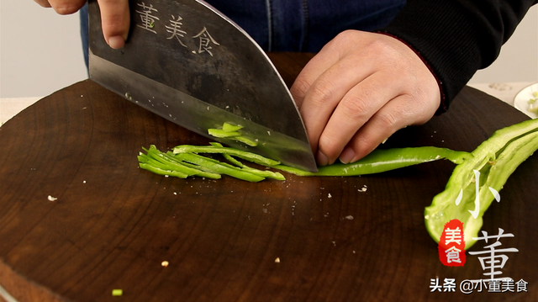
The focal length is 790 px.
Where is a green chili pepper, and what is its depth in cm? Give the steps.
Location: (382, 161)
Opposite edges: (273, 166), (468, 153)
Span in the image = sqrt((468 - 273)^2 + (166 - 153)^2) = 195 px
Real span: about 11.5 cm
Depth = focal length * real span / span in the image = 790 * 11.5 / 195 = 46.6 cm
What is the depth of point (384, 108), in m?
0.46
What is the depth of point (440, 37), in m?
0.49
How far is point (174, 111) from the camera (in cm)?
50.6
